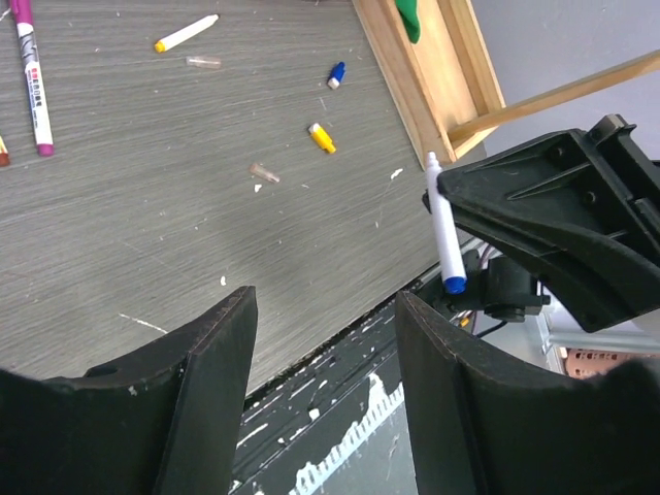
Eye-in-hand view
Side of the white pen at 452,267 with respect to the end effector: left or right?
right
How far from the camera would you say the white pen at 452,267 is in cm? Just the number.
18
